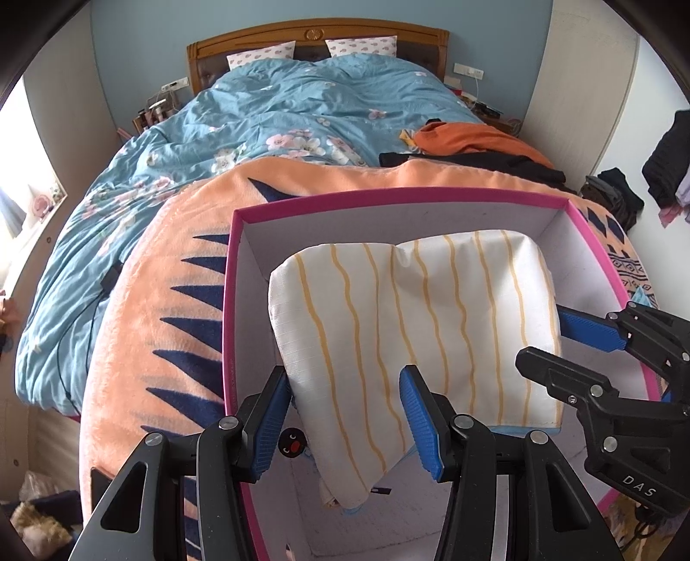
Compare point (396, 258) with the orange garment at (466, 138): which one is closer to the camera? point (396, 258)
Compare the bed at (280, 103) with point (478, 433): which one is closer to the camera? point (478, 433)
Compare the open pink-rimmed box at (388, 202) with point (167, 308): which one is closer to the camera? open pink-rimmed box at (388, 202)
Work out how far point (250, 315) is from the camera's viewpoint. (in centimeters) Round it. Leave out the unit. 16
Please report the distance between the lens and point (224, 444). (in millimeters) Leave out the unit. 65
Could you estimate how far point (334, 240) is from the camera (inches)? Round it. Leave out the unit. 7
